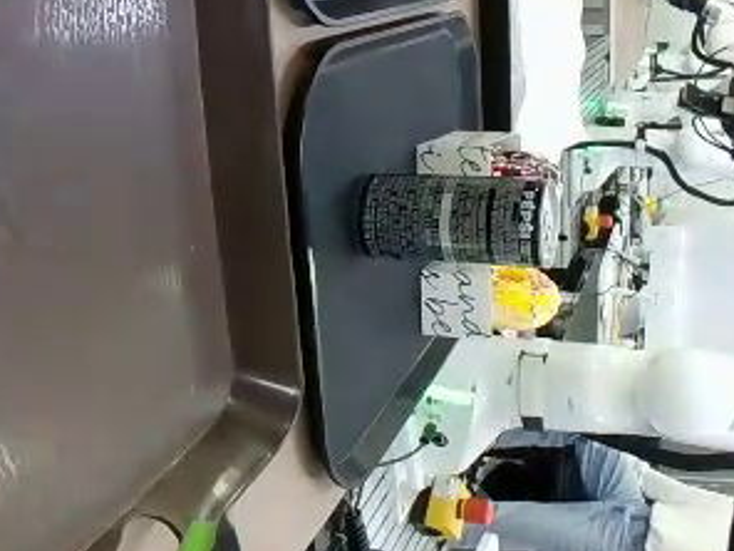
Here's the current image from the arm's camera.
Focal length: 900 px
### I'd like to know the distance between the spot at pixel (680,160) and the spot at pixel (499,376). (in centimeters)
about 146.2 centimeters

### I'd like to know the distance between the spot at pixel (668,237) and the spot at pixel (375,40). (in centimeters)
about 219.6 centimeters

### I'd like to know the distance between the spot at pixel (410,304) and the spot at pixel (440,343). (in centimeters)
about 6.2 centimeters

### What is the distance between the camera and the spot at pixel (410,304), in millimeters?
about 640 millimeters

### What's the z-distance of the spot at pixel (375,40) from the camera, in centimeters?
about 53.5 centimeters

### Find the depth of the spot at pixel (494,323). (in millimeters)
about 659 millimeters

